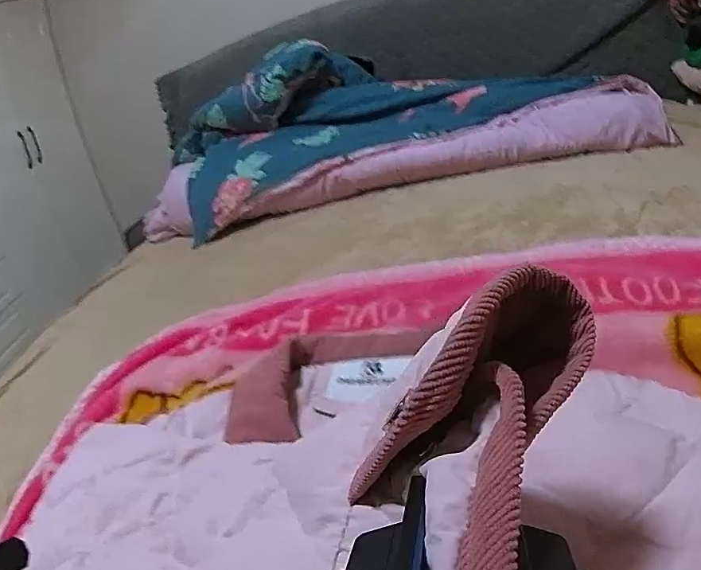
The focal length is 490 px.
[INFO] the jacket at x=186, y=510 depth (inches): 9.6
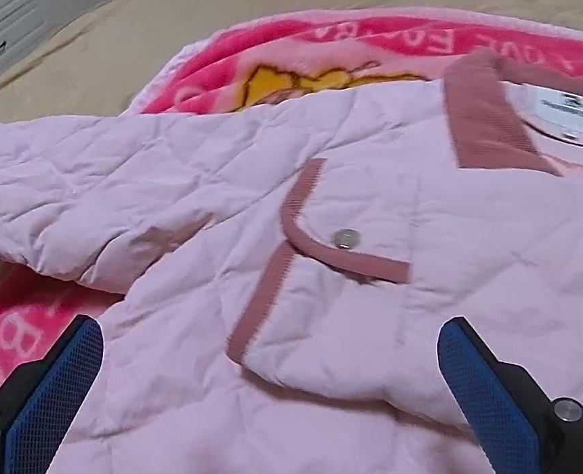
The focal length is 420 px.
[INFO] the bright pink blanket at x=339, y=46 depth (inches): 17.5
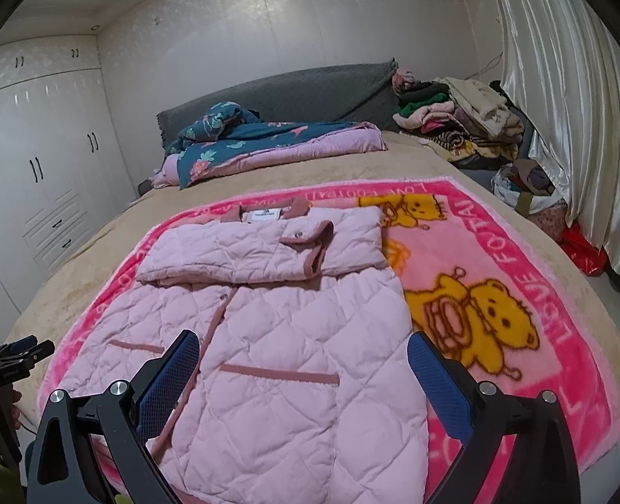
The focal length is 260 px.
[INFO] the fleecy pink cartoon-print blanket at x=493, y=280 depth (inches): 13.5
